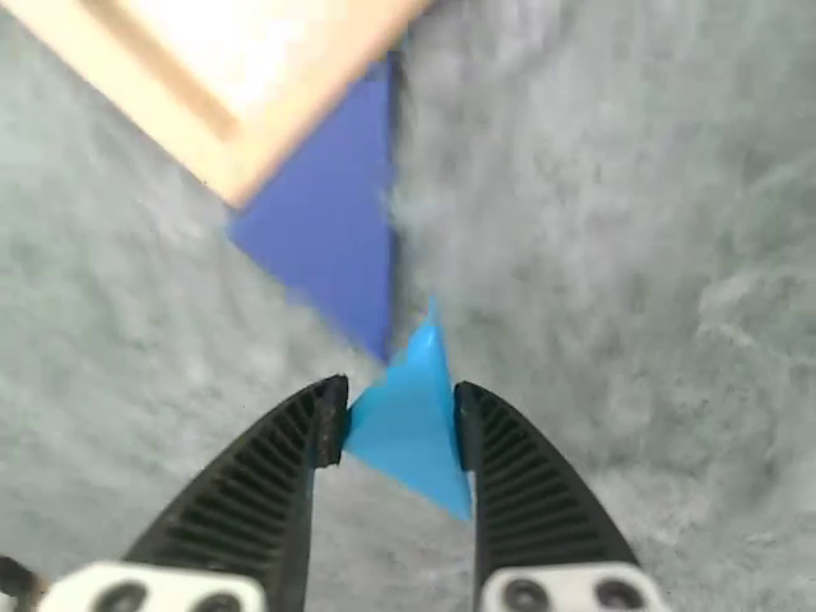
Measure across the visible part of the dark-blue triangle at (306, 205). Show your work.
Physical size ≈ 3.0 cm
Edges: (245, 205), (388, 206)
Size in pixels = √((388 − 245)² + (206 − 205)²) = 143 px
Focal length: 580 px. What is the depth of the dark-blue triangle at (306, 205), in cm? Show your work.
Depth = focal length × physical size ÷ size in pixels = 580 × 3.0 ÷ 143 = 12.2 cm
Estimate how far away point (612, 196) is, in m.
0.13
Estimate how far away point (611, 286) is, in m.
0.14
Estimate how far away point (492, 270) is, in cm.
13.6
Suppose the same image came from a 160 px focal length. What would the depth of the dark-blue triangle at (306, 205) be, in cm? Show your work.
Depth = focal length × physical size ÷ size in pixels = 160 × 3.0 ÷ 143 = 3.4 cm
